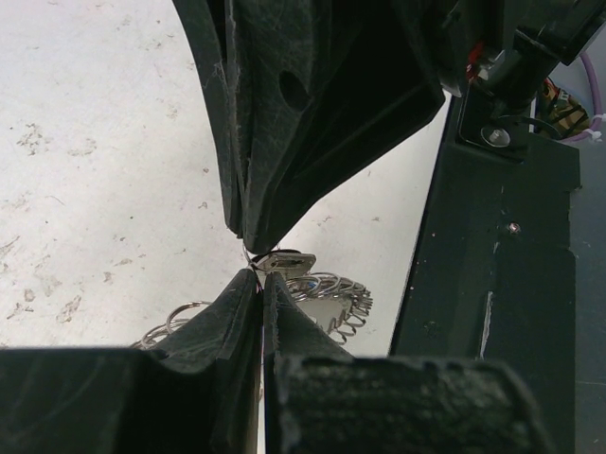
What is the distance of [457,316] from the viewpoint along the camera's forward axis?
0.33 meters

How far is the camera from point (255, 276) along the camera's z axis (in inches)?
5.35

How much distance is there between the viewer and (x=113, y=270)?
302 millimetres

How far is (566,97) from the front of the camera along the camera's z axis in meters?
0.49

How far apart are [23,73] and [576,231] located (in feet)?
1.81

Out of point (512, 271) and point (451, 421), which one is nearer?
point (451, 421)

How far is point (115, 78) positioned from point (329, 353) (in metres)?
0.42

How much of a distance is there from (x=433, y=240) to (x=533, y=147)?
176 mm

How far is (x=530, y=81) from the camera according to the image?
42.4 centimetres

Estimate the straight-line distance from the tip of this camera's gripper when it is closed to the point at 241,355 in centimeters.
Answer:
6.1

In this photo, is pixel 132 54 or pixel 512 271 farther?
pixel 132 54

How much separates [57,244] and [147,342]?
0.359 ft

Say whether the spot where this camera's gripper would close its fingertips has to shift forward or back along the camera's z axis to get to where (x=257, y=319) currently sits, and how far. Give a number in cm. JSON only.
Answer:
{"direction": "back", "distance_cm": 2.9}

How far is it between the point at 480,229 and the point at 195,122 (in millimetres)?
281

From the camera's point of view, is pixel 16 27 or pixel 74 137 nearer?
pixel 74 137

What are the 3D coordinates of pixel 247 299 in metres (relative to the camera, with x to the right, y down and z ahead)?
(-0.015, 0.020, 0.111)

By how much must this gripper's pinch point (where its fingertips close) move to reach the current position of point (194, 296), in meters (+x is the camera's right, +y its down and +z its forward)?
(-0.067, 0.033, 0.154)

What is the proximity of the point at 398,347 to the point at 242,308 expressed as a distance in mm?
232

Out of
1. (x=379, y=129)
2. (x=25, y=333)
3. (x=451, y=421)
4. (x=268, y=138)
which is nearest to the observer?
(x=451, y=421)

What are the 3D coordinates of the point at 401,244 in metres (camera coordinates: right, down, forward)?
(0.084, 0.015, 0.355)

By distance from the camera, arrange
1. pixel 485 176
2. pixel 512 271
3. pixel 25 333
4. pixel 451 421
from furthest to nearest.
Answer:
pixel 485 176, pixel 512 271, pixel 25 333, pixel 451 421

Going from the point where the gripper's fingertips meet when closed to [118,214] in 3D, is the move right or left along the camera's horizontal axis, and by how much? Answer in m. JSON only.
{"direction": "left", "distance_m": 0.136}

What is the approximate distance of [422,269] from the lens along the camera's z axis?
34.5 cm

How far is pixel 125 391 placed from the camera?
1.32 inches

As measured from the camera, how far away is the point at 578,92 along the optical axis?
0.50 meters

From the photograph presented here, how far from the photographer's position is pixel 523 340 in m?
0.33

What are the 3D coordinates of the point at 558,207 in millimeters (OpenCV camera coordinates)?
(241, -18, 402)
